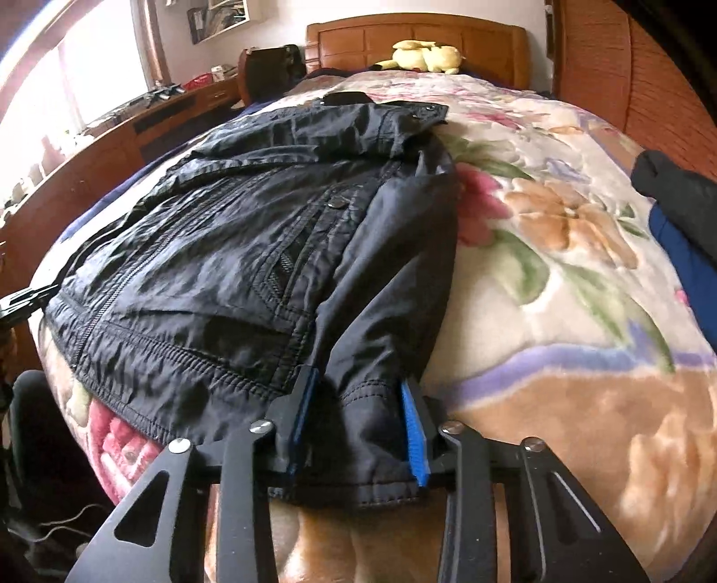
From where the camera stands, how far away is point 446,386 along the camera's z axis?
0.394ft

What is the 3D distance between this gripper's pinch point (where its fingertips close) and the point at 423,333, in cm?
4.0

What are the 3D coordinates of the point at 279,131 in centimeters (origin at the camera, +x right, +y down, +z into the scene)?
(-9.5, -22.9, 31.1)

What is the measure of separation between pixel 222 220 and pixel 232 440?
0.192 m

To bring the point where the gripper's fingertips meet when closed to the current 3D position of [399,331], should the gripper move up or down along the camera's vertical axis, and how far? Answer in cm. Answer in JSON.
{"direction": "up", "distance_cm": 2.7}

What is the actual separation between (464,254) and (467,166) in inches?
6.54

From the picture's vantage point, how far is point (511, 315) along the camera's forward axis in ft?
0.459

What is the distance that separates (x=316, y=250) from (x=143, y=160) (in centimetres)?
145.0

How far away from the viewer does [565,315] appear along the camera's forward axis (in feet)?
0.436

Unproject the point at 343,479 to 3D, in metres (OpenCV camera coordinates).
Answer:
(-0.003, 0.057, 0.085)

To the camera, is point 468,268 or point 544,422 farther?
point 468,268

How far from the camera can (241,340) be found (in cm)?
12.5

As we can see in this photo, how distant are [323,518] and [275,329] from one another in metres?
0.086

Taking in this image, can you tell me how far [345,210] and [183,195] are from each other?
23.6 centimetres

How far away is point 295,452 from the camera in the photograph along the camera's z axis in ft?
0.236

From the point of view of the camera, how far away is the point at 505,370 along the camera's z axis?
4.70 inches

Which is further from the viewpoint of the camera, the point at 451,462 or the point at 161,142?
the point at 161,142

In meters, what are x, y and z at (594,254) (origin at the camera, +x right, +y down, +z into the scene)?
(0.194, -0.044, 0.166)

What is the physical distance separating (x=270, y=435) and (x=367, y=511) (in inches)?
1.99

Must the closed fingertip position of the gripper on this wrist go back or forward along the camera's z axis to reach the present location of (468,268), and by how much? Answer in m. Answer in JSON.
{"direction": "forward", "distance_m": 0.040}

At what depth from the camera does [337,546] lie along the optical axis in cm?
7.9

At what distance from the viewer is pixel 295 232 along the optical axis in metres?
0.182

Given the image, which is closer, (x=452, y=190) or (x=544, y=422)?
(x=544, y=422)

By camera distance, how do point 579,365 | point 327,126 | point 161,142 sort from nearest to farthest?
1. point 579,365
2. point 327,126
3. point 161,142

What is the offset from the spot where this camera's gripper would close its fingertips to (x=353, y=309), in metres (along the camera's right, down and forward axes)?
(-0.001, -0.036, 0.009)

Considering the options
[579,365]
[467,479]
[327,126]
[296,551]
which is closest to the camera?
[467,479]

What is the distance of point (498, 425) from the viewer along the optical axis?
0.339 ft
